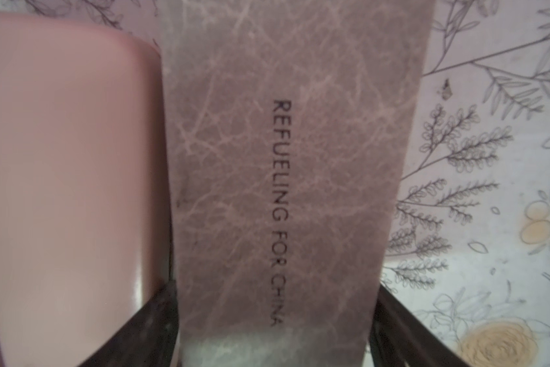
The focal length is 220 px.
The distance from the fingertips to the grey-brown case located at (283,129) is 3 inches.
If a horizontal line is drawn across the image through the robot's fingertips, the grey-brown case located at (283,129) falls above it.
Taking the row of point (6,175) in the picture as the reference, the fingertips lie below it.
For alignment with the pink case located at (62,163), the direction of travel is left.
